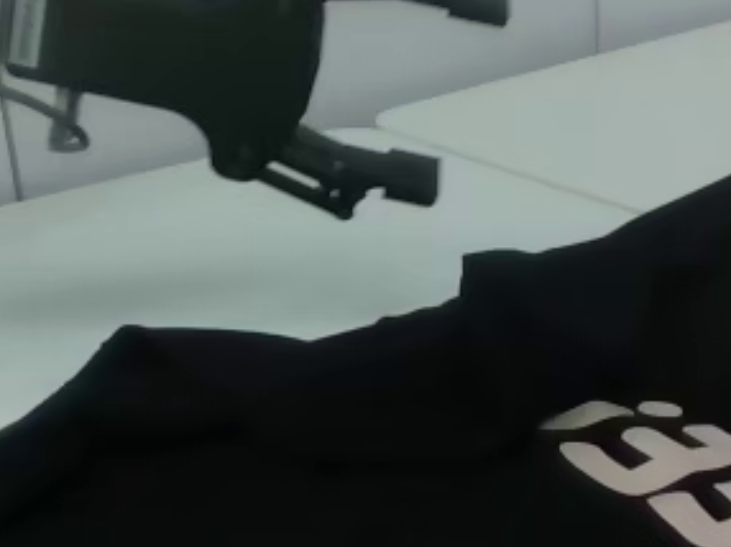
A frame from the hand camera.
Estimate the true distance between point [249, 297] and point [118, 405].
134mm

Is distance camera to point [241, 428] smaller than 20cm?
no

